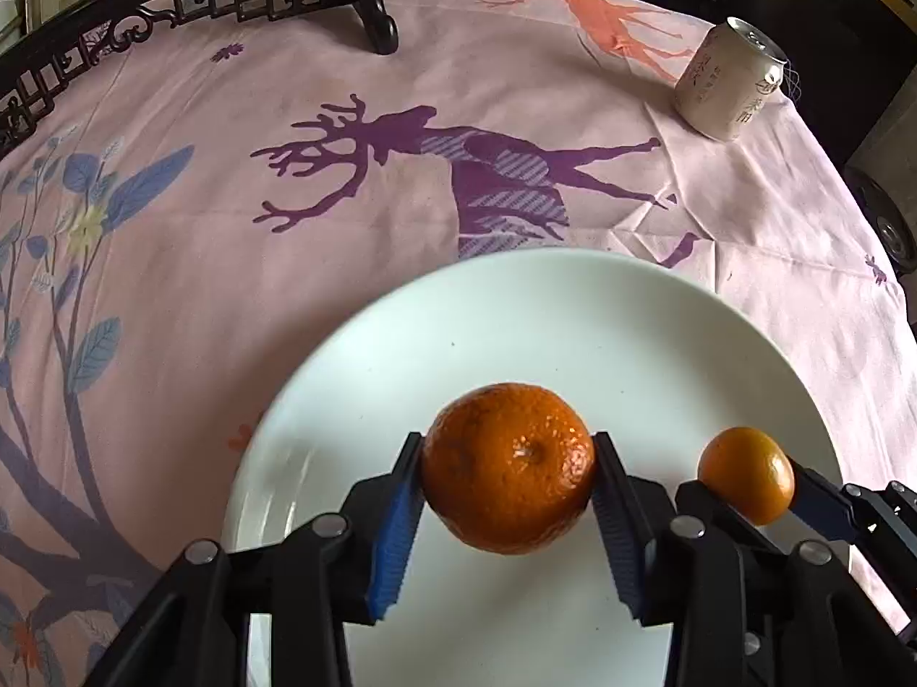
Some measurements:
Q: If you nudge a selection box from the smooth orange fruit at column 508, row 456 to the drink can at column 737, row 64 on this image using arrow keys, do you press right or left?
A: right
Q: Which of the drink can at column 737, row 64 or the smooth orange fruit at column 508, row 456 would a wiper moving upward from the image's bottom border reach sooner?
A: the smooth orange fruit
Q: A guess about which side of the smooth orange fruit at column 508, row 456 the drink can at column 737, row 64 is on turned out correct. Which side was guessed, right or left?
A: right
